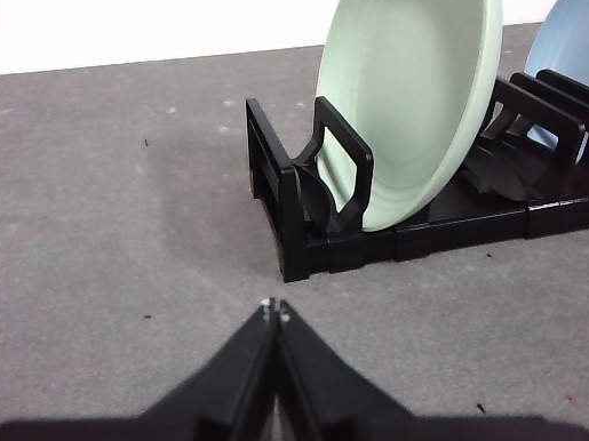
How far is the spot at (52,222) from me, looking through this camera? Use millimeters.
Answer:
386
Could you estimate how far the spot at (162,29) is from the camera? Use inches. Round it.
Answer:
28
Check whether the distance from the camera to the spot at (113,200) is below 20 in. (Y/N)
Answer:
Y
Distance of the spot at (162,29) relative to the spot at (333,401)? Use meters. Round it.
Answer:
0.73
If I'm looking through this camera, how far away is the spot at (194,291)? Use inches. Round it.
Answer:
13
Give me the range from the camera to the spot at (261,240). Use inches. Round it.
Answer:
14
